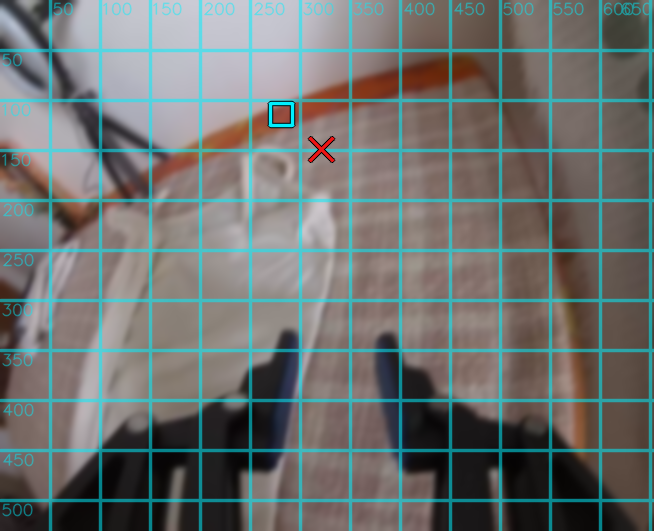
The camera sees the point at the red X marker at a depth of 29.3 centimeters.
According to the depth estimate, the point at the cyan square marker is 38.6 centimeters from the camera.
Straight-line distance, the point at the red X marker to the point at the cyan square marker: 13.9 centimeters.
